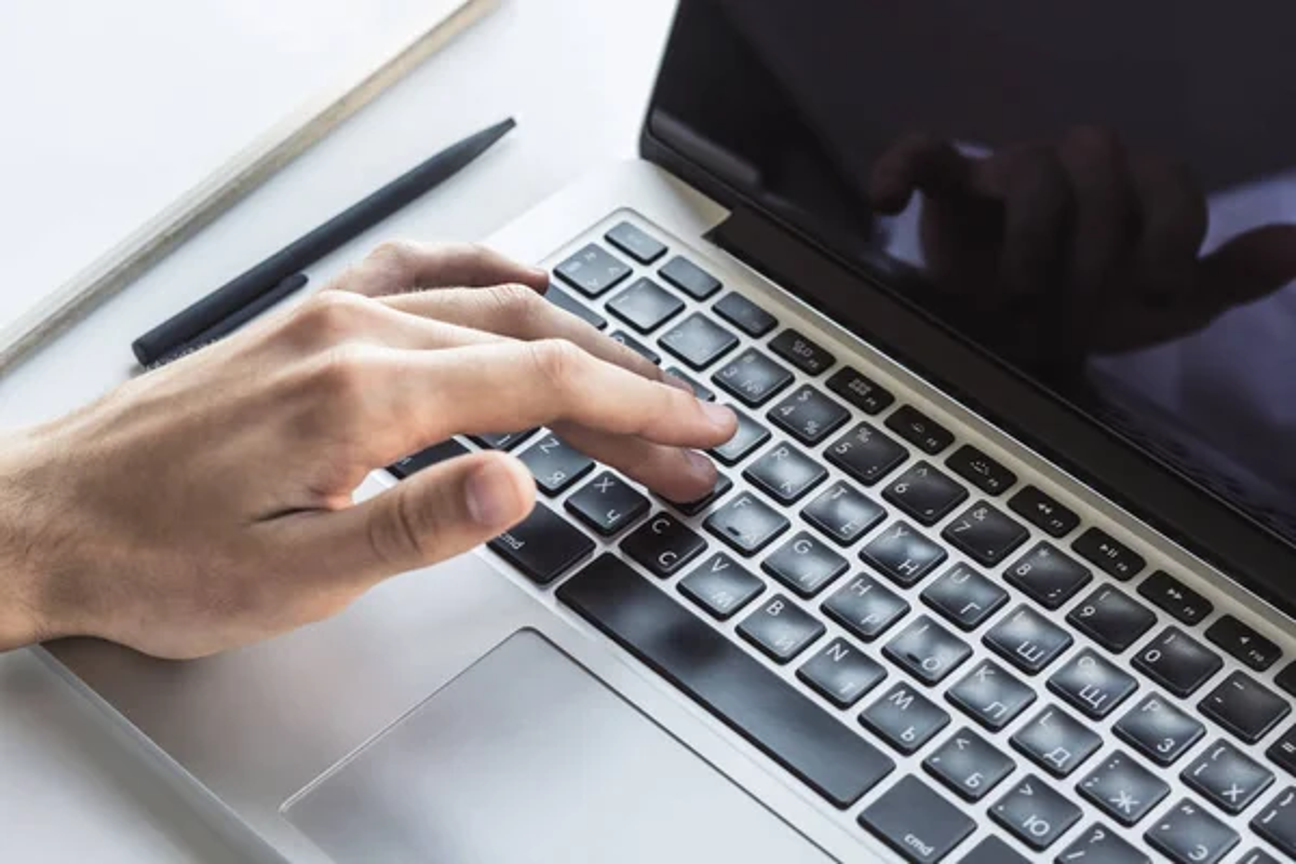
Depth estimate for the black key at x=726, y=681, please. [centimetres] 61
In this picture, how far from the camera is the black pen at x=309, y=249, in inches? 28
